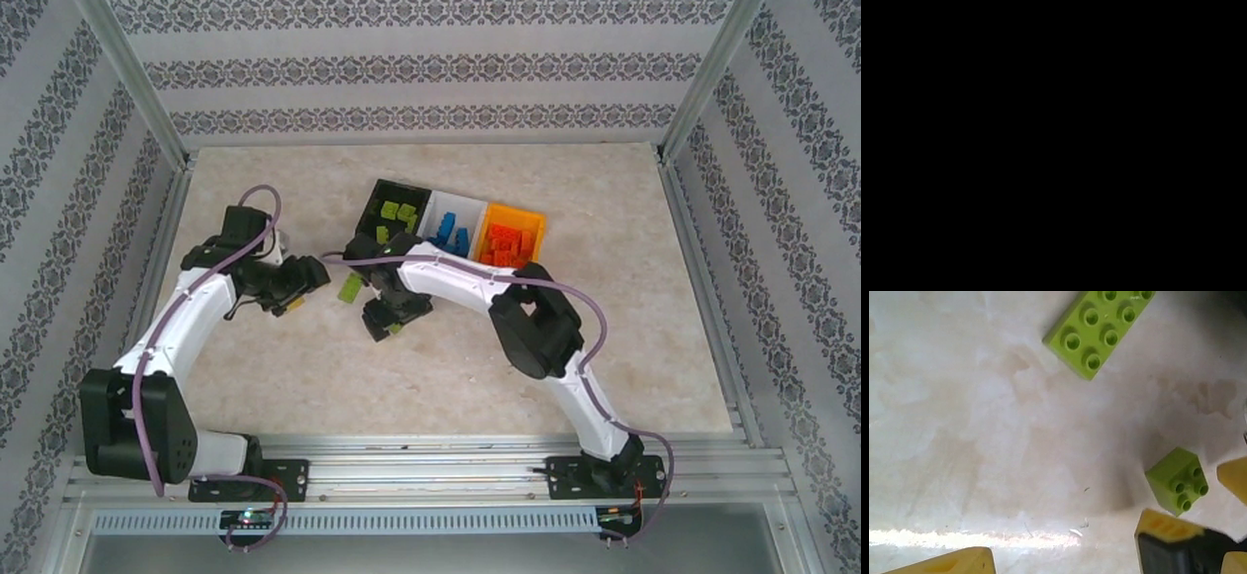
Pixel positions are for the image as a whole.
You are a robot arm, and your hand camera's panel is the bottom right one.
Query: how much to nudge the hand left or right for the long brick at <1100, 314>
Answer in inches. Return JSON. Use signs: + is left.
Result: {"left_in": 0.2}
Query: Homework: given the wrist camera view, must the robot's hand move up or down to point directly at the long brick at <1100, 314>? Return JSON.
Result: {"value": "up"}
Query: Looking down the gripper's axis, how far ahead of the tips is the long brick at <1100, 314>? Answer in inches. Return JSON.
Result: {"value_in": 5.4}
